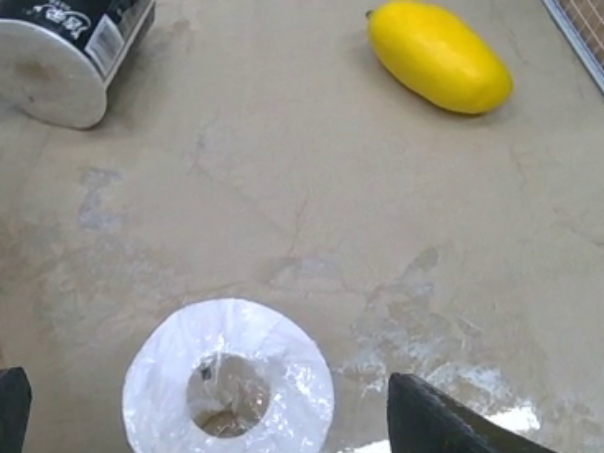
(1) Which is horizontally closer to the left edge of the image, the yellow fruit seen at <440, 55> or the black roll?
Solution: the black roll
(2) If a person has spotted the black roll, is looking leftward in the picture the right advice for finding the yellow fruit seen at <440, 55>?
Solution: no
